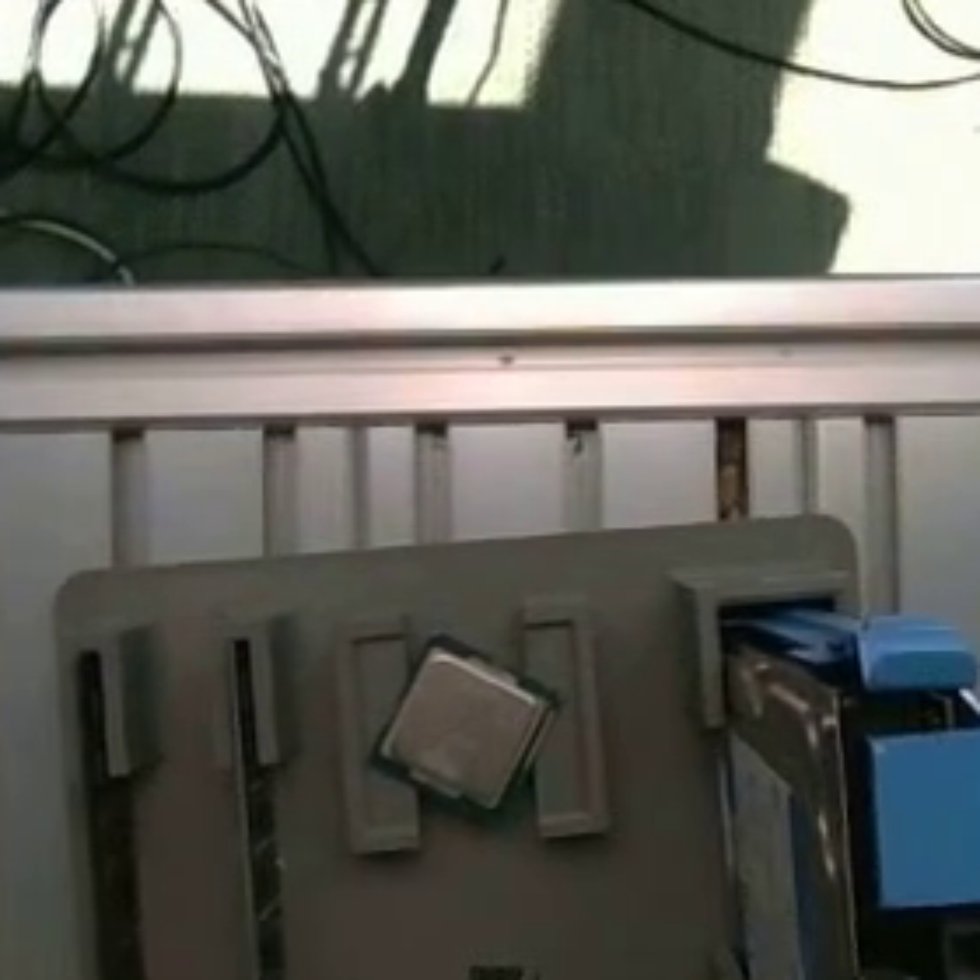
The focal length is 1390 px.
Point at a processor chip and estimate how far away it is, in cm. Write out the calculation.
Position in the image: (467, 726)
Opposite edges: (404, 698), (526, 759)
Size in pixels = sqrt((526 - 404)**2 + (759 - 698)**2) = 136 px
True size ~ 3.4 cm
Distance = focal length * true size / size in pixels = 1390 * 3.4 / 136 = 34.8 cm
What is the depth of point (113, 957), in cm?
33.8
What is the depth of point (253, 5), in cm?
121.6
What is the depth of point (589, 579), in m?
0.359
